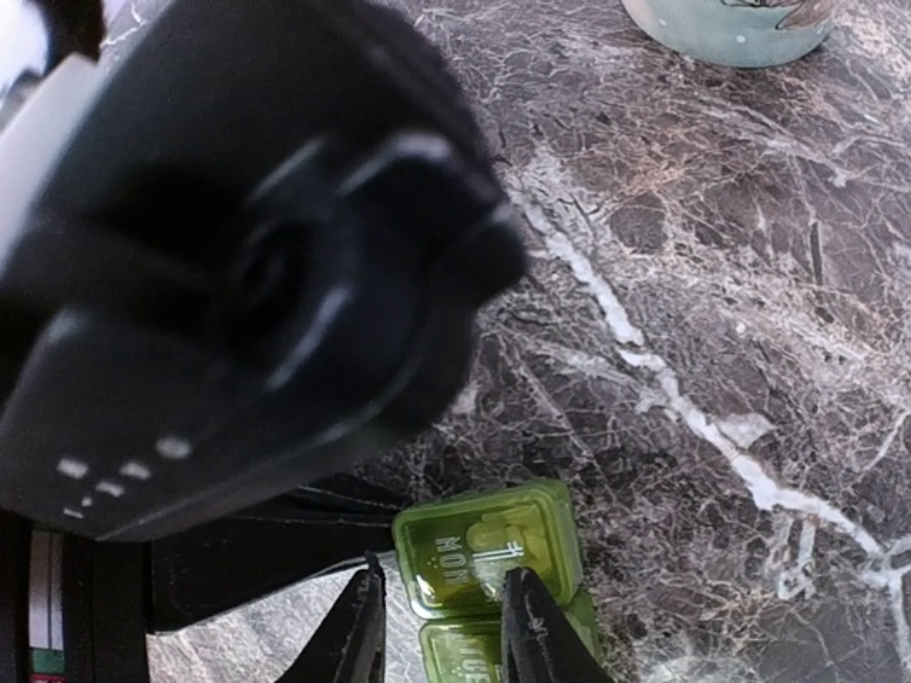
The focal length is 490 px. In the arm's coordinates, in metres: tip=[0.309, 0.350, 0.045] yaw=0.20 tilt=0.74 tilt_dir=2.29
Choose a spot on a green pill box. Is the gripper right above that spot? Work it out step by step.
Green pill box: pixel (460, 544)
Spot straight below the gripper: (461, 578)
Offset right in the picture: about 0.000 m
Offset up in the picture: about 0.008 m
Picture right, in the arm's axes = (cos(yaw), sin(yaw)) = (cos(0.20), sin(0.20)) = (0.980, 0.199)
Picture up, in the arm's axes = (-sin(yaw), cos(yaw)) = (-0.199, 0.980)
Move = offset right * picture right + offset up * picture up = 0.000 * (0.980, 0.199) + 0.008 * (-0.199, 0.980) = (-0.002, 0.008) m
New position = tip + move = (0.309, 0.350) + (-0.002, 0.008) = (0.307, 0.358) m
Length of the move = sqrt((-0.002)^2 + 0.008^2) = 0.008 m
Lined up (within 0.02 m)? 0.008 < 0.02, so yes
